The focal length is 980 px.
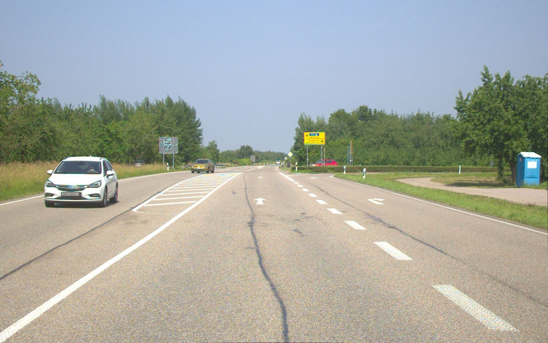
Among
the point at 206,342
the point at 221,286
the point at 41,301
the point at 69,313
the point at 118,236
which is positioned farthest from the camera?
the point at 118,236

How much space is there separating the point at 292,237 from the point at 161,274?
637 cm

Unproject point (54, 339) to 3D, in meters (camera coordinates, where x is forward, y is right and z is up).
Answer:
(8.00, -1.78, -1.39)

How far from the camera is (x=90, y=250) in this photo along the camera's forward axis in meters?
15.9

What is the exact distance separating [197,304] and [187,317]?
2.66 feet

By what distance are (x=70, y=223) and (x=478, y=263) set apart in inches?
427

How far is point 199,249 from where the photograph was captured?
15908 millimetres

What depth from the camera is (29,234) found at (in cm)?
1869

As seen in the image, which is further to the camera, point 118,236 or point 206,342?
point 118,236

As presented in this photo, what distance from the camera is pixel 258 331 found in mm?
8398

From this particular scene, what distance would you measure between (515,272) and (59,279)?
5.91m

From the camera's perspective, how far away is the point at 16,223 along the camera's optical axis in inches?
858

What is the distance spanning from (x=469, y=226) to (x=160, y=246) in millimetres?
8097

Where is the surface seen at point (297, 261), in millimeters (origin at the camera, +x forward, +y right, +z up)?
(14312, 377, -1353)

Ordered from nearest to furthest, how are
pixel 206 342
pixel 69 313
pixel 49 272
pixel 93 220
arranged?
pixel 206 342 → pixel 69 313 → pixel 49 272 → pixel 93 220

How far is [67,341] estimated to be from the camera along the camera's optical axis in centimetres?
796

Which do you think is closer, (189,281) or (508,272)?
(189,281)

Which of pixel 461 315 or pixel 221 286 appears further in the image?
pixel 221 286

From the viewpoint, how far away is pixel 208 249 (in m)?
16.1

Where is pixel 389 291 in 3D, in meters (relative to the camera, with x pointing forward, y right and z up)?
(11.01, 1.32, -1.38)

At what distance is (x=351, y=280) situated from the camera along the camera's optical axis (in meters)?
12.0

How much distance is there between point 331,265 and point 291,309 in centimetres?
408

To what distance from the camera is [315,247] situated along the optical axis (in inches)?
651
